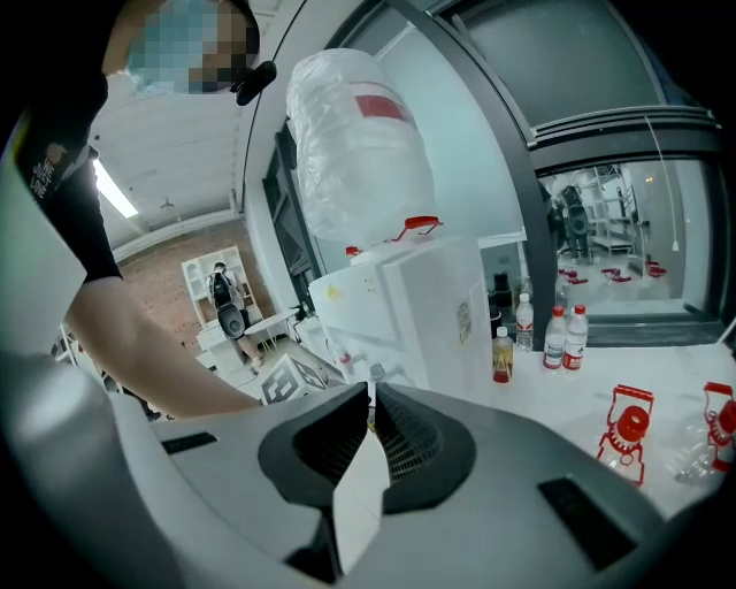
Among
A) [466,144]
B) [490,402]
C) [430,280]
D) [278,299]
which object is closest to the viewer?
[430,280]

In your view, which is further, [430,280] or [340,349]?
[340,349]

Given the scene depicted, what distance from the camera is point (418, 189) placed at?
10.51 inches

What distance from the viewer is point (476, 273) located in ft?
1.082

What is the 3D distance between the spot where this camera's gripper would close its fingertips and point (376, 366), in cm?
19.3

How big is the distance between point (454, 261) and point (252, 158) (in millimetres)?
2912

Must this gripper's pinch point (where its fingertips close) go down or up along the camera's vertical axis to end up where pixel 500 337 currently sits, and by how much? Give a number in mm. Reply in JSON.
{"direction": "down", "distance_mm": 81}

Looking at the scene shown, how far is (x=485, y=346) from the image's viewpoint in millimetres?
366

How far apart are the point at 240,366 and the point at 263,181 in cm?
309.0

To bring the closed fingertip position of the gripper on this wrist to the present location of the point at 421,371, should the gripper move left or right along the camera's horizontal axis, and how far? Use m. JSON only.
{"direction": "right", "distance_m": 0.073}

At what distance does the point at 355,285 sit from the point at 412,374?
0.152 metres

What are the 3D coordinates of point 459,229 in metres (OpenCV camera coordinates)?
(0.411, -0.310, 0.744)

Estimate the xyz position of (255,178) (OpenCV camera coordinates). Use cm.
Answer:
(-185.2, -185.2, 216.6)

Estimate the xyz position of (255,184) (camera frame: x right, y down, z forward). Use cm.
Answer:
(-185.6, -176.4, 220.2)

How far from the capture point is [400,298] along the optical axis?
0.194 meters

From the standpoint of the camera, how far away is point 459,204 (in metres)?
0.696

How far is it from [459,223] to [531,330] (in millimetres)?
552

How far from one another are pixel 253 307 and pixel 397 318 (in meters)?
3.530

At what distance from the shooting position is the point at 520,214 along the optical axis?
0.527 m

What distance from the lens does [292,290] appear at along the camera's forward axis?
8.526 ft

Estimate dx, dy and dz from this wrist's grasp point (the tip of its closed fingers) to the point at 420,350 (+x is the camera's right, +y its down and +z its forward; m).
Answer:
(0.066, 0.015, 0.098)

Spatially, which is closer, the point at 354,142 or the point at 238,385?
the point at 354,142

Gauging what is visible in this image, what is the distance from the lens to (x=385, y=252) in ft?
0.919

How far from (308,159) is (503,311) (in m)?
1.011

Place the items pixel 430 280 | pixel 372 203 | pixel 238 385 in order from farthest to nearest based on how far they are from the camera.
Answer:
pixel 238 385 → pixel 372 203 → pixel 430 280

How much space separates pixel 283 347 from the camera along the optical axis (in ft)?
8.762

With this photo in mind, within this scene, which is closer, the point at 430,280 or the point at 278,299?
the point at 430,280
